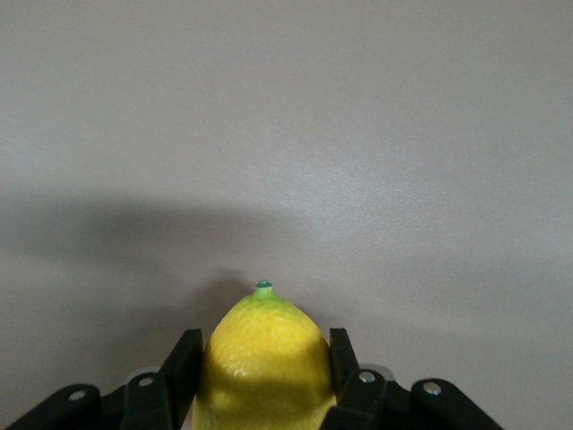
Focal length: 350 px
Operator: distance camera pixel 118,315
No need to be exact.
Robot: Approx. 19 cm.
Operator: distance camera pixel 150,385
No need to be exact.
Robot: Approx. 11 cm.
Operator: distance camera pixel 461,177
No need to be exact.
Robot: Approx. 21 cm.
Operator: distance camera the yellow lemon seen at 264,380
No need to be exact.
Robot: Approx. 13 cm.
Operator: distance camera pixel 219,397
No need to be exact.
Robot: Approx. 13 cm.
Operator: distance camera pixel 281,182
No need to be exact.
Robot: Approx. 20 cm.
